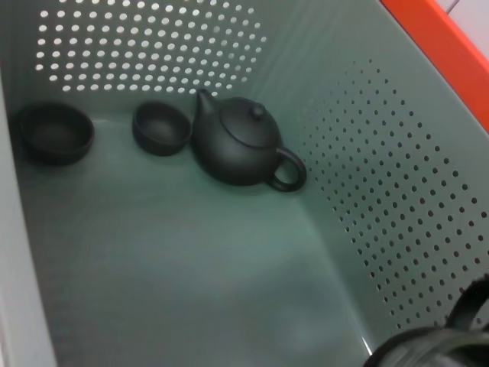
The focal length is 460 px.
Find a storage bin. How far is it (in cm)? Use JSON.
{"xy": [166, 265], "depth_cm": 31.8}
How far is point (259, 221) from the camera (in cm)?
37.7
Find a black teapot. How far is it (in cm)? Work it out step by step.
Position in the image: (237, 141)
Opposite edges: (245, 185), (256, 103)
Size in the image = sqrt((256 - 245)**2 + (185 - 103)**2) = 83 px
Physical size ~ 6.7 cm
Distance from the camera = focal length * physical size / size in the image = 460 * 6.7 / 83 = 37.1 cm
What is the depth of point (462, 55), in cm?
27.9
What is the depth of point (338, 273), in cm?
37.6
